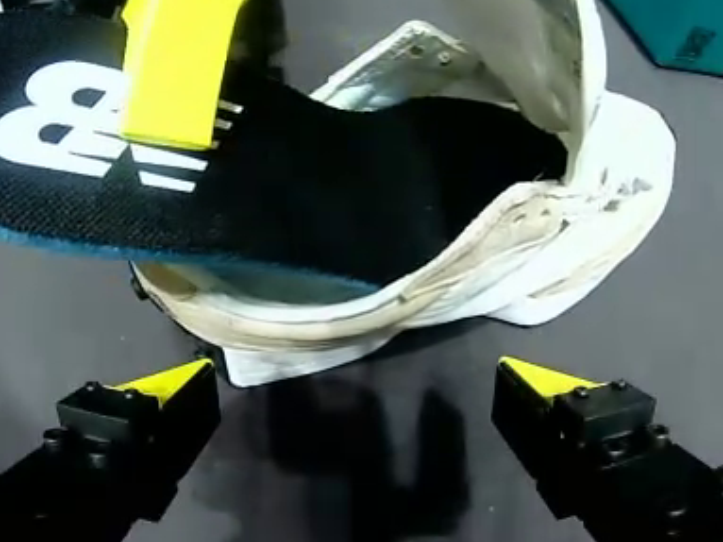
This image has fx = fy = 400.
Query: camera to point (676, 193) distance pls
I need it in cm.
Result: 22.5 cm
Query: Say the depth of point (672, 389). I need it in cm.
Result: 18.3 cm
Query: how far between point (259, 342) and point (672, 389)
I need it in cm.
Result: 23.6 cm
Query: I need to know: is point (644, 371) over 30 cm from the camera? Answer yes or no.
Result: no
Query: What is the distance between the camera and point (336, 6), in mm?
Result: 286 mm
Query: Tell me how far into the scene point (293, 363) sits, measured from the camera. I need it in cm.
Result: 17.8 cm
